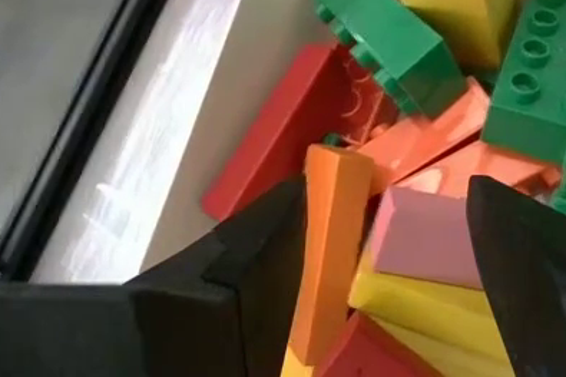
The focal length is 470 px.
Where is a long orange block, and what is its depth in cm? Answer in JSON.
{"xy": [417, 139], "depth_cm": 16.8}
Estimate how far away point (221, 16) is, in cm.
27.9
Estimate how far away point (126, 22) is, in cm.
28.8
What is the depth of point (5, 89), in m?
1.83
